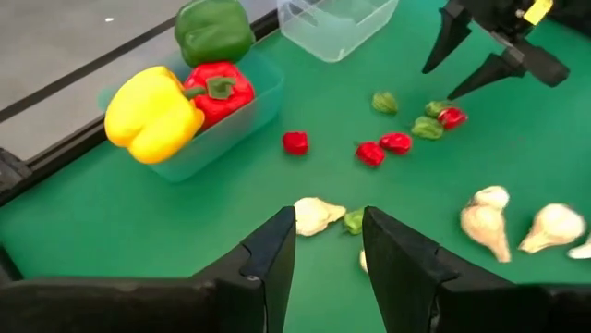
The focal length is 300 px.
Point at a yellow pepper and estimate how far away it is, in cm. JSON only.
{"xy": [151, 113], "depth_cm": 25.1}
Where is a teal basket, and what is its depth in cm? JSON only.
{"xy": [242, 117], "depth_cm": 34.5}
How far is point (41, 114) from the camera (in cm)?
134.5
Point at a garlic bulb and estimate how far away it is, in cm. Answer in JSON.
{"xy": [314, 215], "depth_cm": 31.3}
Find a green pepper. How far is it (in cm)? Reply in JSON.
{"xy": [214, 30], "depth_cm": 32.4}
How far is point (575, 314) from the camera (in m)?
0.034
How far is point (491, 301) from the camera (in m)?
0.042
